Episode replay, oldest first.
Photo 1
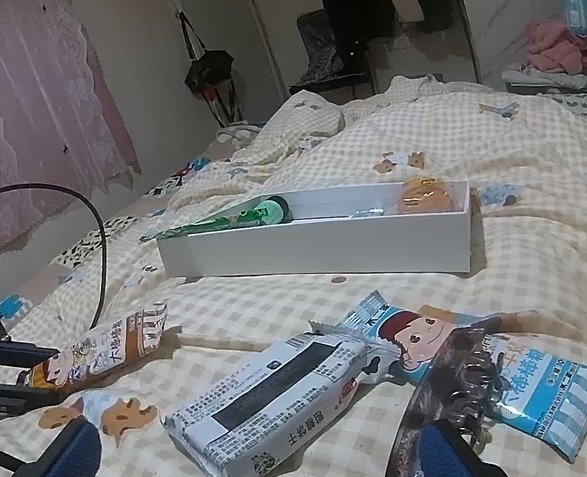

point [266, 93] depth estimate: 2.765 m
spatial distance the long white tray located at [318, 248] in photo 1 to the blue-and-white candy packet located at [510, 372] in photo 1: 0.172 m
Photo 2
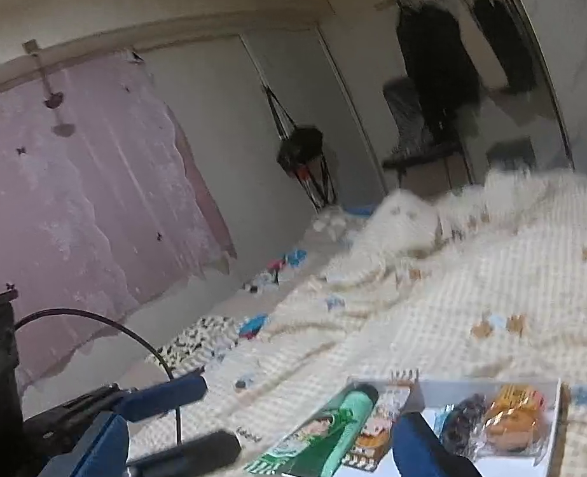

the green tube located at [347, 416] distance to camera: 0.393 m
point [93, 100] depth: 1.526 m
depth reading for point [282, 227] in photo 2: 2.249 m
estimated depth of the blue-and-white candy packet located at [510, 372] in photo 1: 0.127 m
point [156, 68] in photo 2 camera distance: 1.768 m
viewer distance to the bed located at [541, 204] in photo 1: 0.326 m
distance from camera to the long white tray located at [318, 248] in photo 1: 0.280 m
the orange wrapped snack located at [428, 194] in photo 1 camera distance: 0.350 m
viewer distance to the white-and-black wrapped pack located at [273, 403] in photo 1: 0.138 m
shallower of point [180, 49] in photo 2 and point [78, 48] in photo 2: point [78, 48] in photo 2
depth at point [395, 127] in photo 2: 2.738 m
